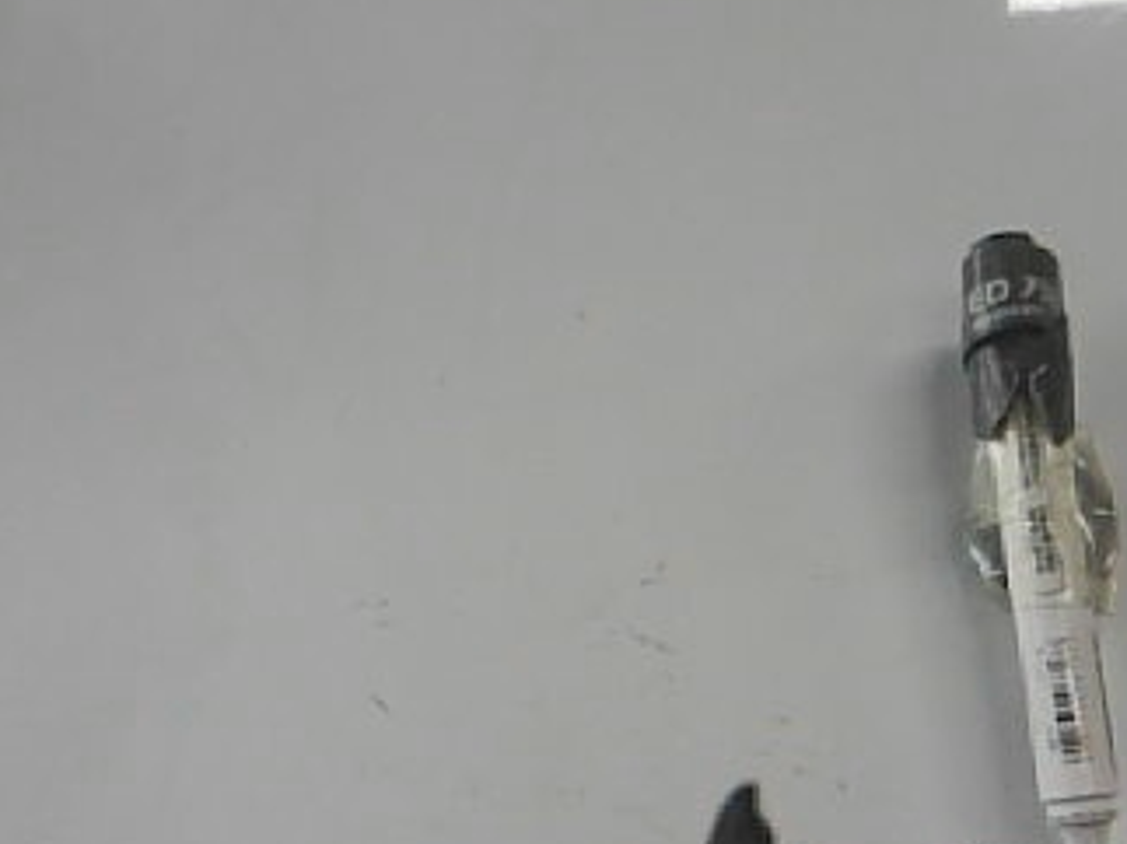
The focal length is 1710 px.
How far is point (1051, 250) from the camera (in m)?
0.37
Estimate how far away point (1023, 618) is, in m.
0.33
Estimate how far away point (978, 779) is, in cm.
34.4
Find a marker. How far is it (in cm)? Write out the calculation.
Location: (1041, 506)
Endpoints: (1031, 238), (1054, 826)
Apparent span = sqrt((1054 - 1031)^2 + (826 - 238)^2) = 588 px
Physical span: about 11.4 cm
Depth = focal length * physical span / apparent span = 1710 * 11.4 / 588 = 33.2 cm
